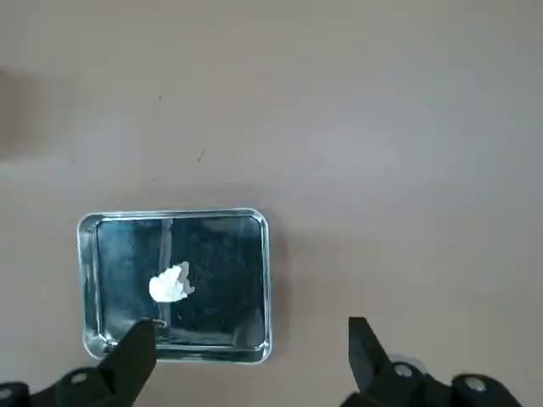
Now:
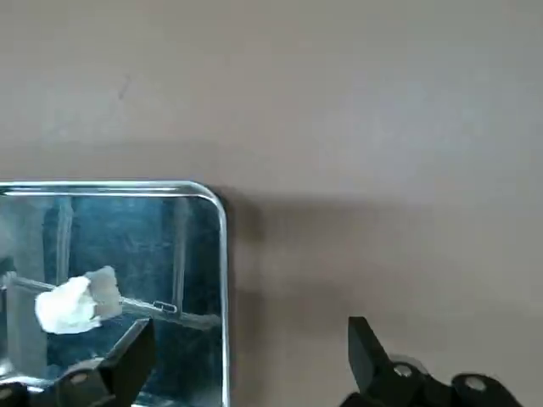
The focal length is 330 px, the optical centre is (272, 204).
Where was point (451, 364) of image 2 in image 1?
[387, 299]
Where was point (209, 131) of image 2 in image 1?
[255, 180]
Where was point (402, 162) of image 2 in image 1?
[358, 196]
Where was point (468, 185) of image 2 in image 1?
[390, 207]
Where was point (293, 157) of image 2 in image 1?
[302, 194]
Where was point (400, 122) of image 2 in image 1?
[356, 177]
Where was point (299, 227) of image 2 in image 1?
[306, 232]
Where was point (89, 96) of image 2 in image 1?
[180, 159]
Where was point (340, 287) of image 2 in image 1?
[329, 263]
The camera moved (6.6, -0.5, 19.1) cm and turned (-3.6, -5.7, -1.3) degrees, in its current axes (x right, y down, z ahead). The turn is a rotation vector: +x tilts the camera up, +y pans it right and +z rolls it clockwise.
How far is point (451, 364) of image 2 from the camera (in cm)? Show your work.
In image 1: (387, 299)
Lens distortion: small
Without the rotation = (387, 299) rotated by (3.6, 5.7, 1.3) degrees = (421, 283)
Disparity in y = 283 - 364 = -81 px
Pixels from centre = 283 - 204 = 79 px
Depth = (focal length * move down - pixels from centre * move ahead) / disparity = (330 * (-0.5) - 79 * 19.1) / (-81) = (-165 - 1508.9) / (-81) = -1673.9 / (-81) = 20.7 cm
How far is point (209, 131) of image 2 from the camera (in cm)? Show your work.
In image 1: (255, 180)
Lens distortion: small
Without the rotation = (255, 180) rotated by (3.6, 5.7, 1.3) degrees = (289, 159)
Disparity in x = 289 - 209 = 80 px
Pixels from centre = 289 - 272 = 17 px
Depth = (focal length * move right - pixels from centre * move ahead) / disparity = (330 * 6.6 - 17 * 19.1) / 80 = (2178 - 324.7) / 80 = 1853.3 / 80 = 23.2 cm
